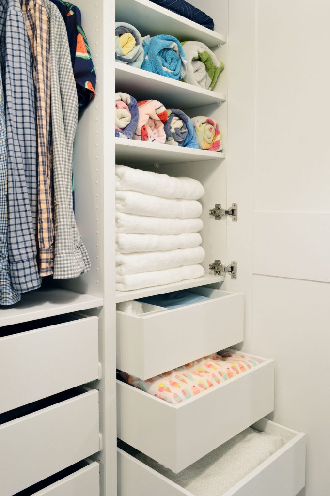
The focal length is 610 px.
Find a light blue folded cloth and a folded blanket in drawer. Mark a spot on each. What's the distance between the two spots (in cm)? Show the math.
Light blue folded cloth: at (174, 300), depth ≈ 213.2 cm
Folded blanket in drawer: at (194, 377), depth ≈ 185.5 cm
Difference in the image plane ≈ 21.9 cm
Depth difference = 213.2 − 185.5 = 27.7 cm
Straight-line distance = √(difference in the image plane² + depth difference²) = √(21.9² + 27.7²) = 35.3 cm
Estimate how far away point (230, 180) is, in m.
2.11
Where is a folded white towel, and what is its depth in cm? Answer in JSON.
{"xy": [156, 184], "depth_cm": 188.4}
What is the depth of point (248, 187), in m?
2.06
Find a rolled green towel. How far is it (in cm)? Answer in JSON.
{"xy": [201, 65], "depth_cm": 204.2}
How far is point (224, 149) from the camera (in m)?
2.13
